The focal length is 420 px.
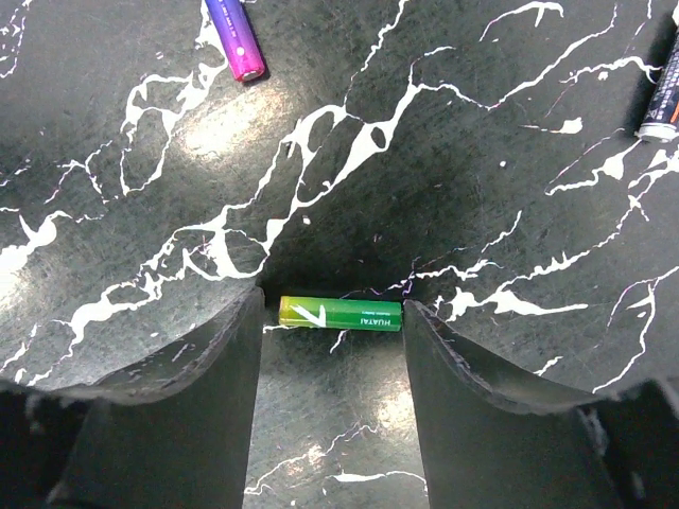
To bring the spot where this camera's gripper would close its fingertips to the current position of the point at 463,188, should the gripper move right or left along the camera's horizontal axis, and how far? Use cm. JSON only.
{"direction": "right", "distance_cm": 4.3}

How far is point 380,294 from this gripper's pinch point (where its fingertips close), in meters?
0.017

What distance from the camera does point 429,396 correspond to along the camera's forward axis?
100 mm

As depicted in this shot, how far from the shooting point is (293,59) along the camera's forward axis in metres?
0.136

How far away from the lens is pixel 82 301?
0.153 m

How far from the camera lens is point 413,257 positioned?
0.490 feet

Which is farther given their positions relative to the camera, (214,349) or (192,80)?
(192,80)

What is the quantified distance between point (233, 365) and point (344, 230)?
7.3cm

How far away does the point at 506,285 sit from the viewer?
0.151 m

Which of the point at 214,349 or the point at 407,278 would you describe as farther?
the point at 407,278

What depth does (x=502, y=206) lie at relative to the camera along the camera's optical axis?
146mm

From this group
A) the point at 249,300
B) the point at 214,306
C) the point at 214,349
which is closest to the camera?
the point at 214,349

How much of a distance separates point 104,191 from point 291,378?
95mm

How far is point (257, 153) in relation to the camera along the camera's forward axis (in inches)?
5.59

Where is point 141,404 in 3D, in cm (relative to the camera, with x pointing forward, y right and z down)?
(5.3, -2.6, 1.9)

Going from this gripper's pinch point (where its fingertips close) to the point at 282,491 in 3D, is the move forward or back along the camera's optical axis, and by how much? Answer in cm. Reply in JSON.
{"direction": "forward", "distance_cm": 2.0}

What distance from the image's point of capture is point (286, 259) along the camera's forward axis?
15.0 centimetres

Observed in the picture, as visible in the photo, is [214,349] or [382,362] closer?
[214,349]

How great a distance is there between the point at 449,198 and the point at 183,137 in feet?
0.309

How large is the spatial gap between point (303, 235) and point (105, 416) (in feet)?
0.353

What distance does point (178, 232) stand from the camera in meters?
0.148

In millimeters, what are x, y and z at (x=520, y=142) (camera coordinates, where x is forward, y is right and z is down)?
(141, 60, -40)

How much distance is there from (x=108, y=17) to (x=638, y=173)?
186 millimetres

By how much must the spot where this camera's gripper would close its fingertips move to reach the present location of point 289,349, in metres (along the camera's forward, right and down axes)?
(0.007, -0.019, 0.015)

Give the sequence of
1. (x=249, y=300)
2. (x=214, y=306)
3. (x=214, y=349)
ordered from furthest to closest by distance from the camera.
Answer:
(x=214, y=306) > (x=249, y=300) > (x=214, y=349)

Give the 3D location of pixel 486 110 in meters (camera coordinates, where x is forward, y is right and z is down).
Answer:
(0.139, 0.048, -0.050)

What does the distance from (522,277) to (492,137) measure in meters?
0.051
